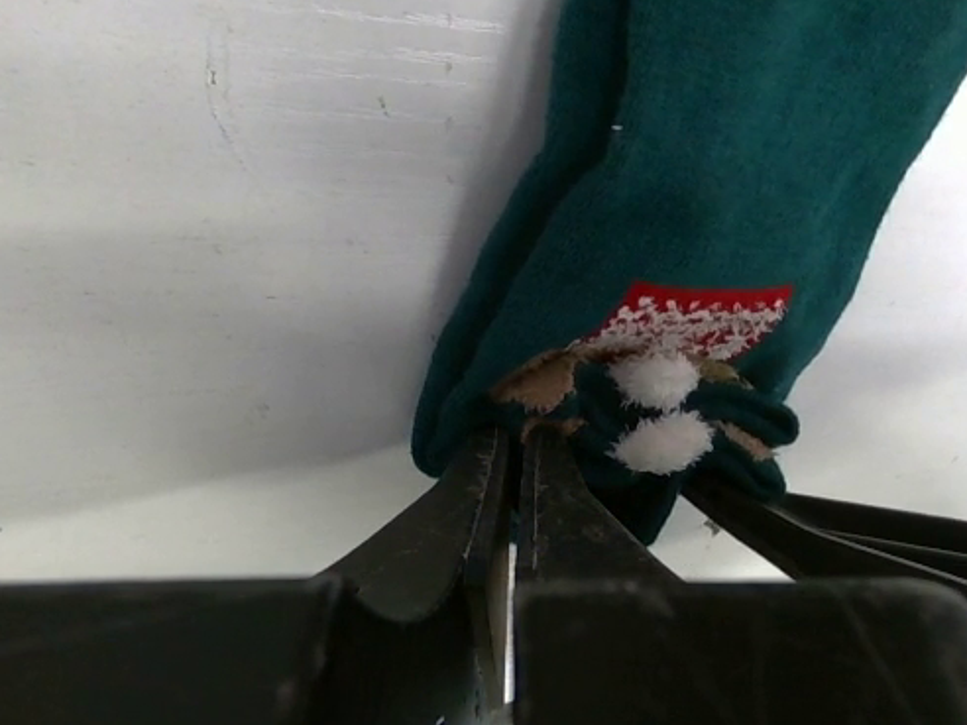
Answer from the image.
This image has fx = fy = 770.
The left/right gap between the gripper fingers and the sock at column 812, row 14 measures 0.05 m right.
Only counting the approach direction, the sock at column 812, row 14 is forward of the fingertip plane by 0.03 m.
